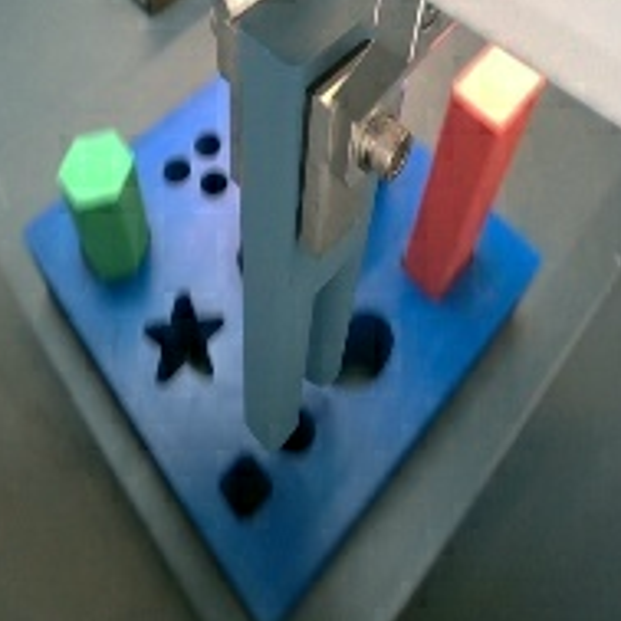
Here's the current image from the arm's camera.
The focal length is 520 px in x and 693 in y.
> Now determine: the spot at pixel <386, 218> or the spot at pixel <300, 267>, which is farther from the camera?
spot at pixel <386, 218>
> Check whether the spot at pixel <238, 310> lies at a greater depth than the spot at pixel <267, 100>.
yes
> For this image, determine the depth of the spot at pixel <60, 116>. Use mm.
409
